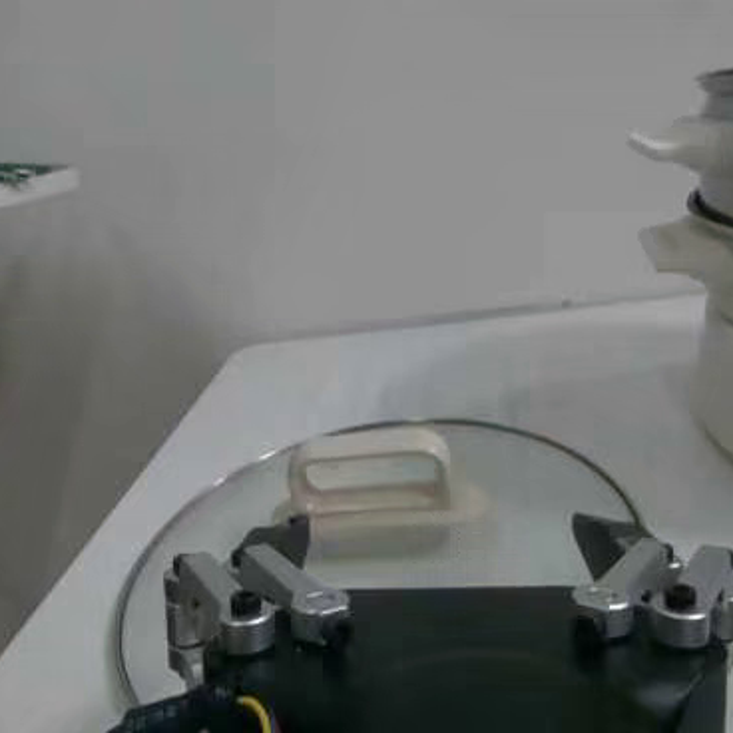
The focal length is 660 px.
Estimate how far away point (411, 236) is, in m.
0.684
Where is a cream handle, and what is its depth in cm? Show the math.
Location: (377, 485)
Opposite edges: (289, 474), (448, 466)
Size in pixels = √((448 − 289)² + (474 − 466)²) = 159 px
Physical size ≈ 8.4 cm
Depth = focal length × physical size ÷ size in pixels = 660 × 8.4 ÷ 159 = 34.9 cm
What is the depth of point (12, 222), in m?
0.702
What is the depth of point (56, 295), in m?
0.731
